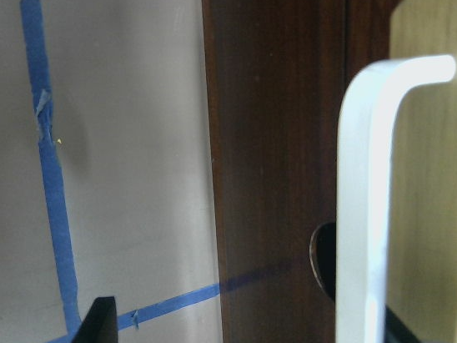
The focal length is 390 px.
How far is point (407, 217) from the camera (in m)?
0.13
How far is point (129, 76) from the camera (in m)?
0.24
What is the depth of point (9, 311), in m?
0.23
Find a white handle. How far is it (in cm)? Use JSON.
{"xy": [376, 92], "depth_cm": 11.6}
